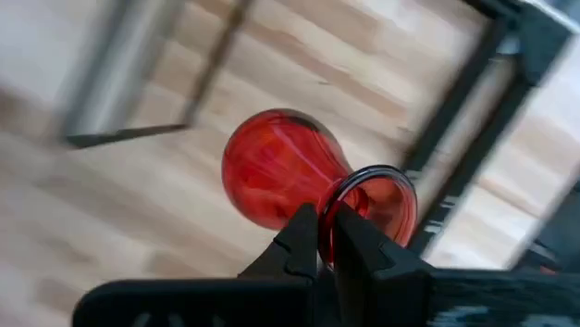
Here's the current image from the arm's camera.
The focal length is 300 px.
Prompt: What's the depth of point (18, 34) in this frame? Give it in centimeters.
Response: 31.4 cm

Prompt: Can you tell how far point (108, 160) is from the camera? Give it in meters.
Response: 0.338 m

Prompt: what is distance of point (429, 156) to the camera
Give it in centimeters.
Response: 32.8 cm

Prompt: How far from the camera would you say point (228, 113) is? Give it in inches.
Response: 13.0 in

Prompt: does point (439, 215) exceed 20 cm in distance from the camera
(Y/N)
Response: Y

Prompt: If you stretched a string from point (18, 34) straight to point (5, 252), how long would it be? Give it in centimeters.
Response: 24.6 cm

